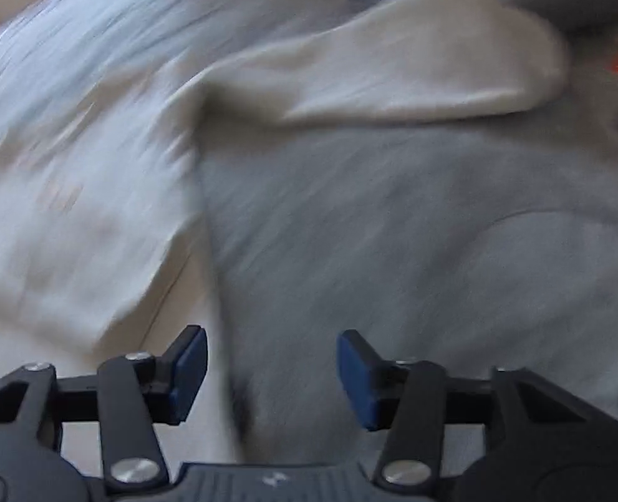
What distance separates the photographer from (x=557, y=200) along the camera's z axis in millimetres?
210

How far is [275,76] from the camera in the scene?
365mm

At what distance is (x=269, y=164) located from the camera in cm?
29.8

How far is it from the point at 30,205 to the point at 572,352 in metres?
0.406

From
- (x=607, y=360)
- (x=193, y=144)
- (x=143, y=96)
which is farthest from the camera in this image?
(x=143, y=96)

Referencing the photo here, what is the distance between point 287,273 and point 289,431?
0.083 metres

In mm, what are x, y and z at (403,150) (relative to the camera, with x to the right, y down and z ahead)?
(56, -58, 264)

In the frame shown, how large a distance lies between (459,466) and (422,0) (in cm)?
26.0

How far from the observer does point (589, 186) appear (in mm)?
209

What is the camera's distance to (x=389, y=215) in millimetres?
239

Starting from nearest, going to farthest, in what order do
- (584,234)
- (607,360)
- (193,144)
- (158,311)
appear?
1. (607,360)
2. (584,234)
3. (158,311)
4. (193,144)

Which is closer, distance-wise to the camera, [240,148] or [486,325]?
[486,325]

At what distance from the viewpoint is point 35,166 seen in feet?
1.349

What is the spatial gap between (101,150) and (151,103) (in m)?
0.064

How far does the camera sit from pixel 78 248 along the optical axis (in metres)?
0.296

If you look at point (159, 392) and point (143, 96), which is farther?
point (143, 96)

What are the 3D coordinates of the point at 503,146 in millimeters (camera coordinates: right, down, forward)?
(111, -57, 241)

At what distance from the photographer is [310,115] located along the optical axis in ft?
1.024

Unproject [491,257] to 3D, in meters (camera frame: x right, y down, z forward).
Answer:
(0.085, 0.004, 0.205)

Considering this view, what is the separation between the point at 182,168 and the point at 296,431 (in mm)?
202

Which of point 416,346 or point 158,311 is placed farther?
point 158,311

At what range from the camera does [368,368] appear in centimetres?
9.8

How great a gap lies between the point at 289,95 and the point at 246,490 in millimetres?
311
